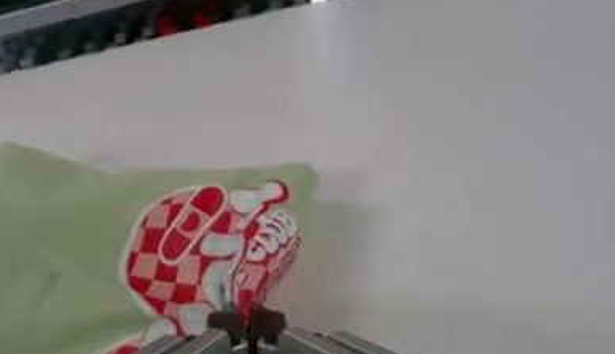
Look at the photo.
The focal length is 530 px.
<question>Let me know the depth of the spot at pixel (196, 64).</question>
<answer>The spot at pixel (196, 64) appears at a camera distance of 45.2 centimetres.</answer>
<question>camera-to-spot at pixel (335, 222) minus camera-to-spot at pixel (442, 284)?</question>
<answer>Behind the spot at pixel (442, 284), at a greater camera distance, sits the spot at pixel (335, 222), by 4.1 centimetres.</answer>
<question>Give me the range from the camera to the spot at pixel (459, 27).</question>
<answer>The spot at pixel (459, 27) has a depth from the camera of 41.1 centimetres.</answer>
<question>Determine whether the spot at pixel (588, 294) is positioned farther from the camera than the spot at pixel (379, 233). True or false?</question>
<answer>False.</answer>
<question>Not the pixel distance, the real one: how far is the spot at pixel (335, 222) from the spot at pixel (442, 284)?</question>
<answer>The Euclidean distance from the spot at pixel (335, 222) to the spot at pixel (442, 284) measures 6.4 centimetres.</answer>
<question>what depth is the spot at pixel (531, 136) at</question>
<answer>The depth of the spot at pixel (531, 136) is 30.1 centimetres.</answer>
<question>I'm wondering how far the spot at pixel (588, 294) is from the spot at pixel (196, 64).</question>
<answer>The real-world distance between the spot at pixel (196, 64) and the spot at pixel (588, 294) is approximately 34.1 centimetres.</answer>
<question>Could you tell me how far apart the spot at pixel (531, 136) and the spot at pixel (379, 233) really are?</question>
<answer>Straight-line distance, the spot at pixel (531, 136) to the spot at pixel (379, 233): 10.4 centimetres.</answer>
